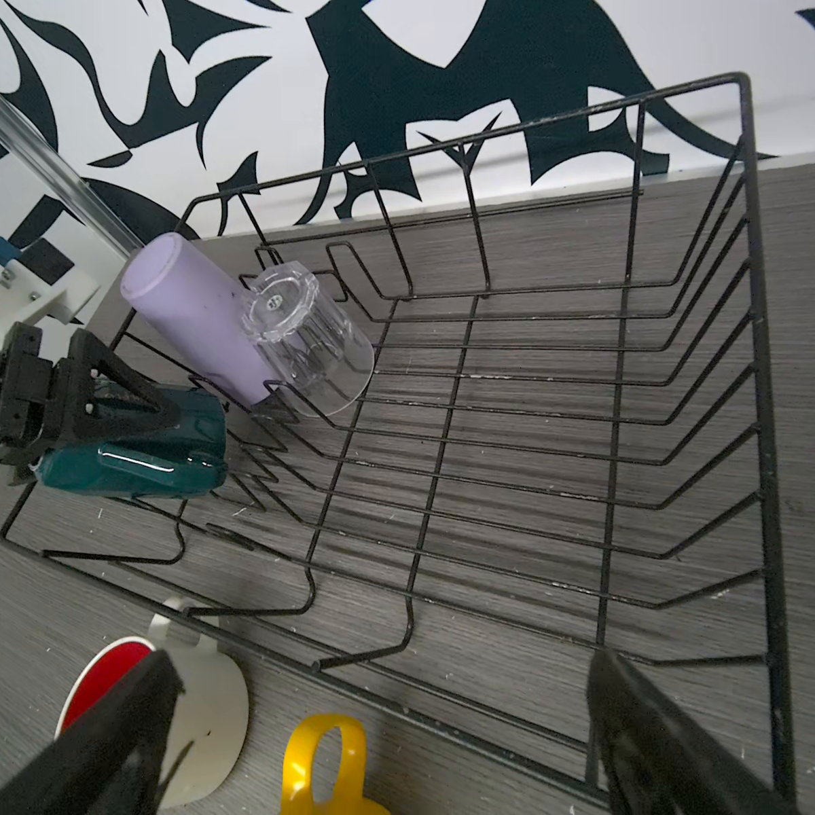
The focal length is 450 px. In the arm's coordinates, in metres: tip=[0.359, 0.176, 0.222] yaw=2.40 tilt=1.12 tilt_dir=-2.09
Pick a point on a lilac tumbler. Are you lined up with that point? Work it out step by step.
Lilac tumbler: pixel (175, 286)
Where the gripper would land, going straight down: (534, 716)
Error right in the picture ≈ -0.181 m
Error up in the picture ≈ 0.246 m
Picture right, in the arm's axes = (cos(yaw), sin(yaw)) = (cos(2.40), sin(2.40)) = (-0.737, 0.675)
Picture up, in the arm's axes = (-sin(yaw), cos(yaw)) = (-0.675, -0.737)
Move = error right × picture right + error up × picture up = -0.181 × (-0.737, 0.675) + 0.246 × (-0.675, -0.737) = (-0.033, -0.303) m
Target = tip + move = (0.359, 0.176) + (-0.033, -0.303) = (0.326, -0.127) m
Length of the move = √((-0.033)² + (-0.303)²) = 0.305 m
Lined up (within 0.02 m)? 0.305 ≥ 0.02, so no
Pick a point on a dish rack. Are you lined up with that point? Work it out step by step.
Dish rack: pixel (528, 511)
Where the gripper would land, going straight down: (534, 716)
Error right in the picture ≈ 0.019 m
Error up in the picture ≈ 0.107 m
Picture right, in the arm's axes = (cos(yaw), sin(yaw)) = (cos(2.40), sin(2.40)) = (-0.737, 0.675)
Picture up, in the arm's axes = (-sin(yaw), cos(yaw)) = (-0.675, -0.737)
Move = error right × picture right + error up × picture up = 0.019 × (-0.737, 0.675) + 0.107 × (-0.675, -0.737) = (-0.086, -0.066) m
Target = tip + move = (0.359, 0.176) + (-0.086, -0.066) = (0.273, 0.110) m
Length of the move = √((-0.086)² + (-0.066)²) = 0.108 m
Lined up (within 0.02 m)? 0.108 ≥ 0.02, so no
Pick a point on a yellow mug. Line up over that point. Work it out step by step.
Yellow mug: pixel (352, 782)
Where the gripper would land, going straight down: (534, 716)
Error right in the picture ≈ -0.095 m
Error up in the picture ≈ -0.026 m
Picture right, in the arm's axes = (cos(yaw), sin(yaw)) = (cos(2.40), sin(2.40)) = (-0.737, 0.675)
Picture up, in the arm's axes = (-sin(yaw), cos(yaw)) = (-0.675, -0.737)
Move = error right × picture right + error up × picture up = -0.095 × (-0.737, 0.675) + (-0.026) × (-0.675, -0.737) = (0.088, -0.045) m
Target = tip + move = (0.359, 0.176) + (0.088, -0.045) = (0.447, 0.131) m
Length of the move = √(0.088² + (-0.045)²) = 0.099 m
Lined up before moving (within 0.02 m)? 0.099 ≥ 0.02, so no
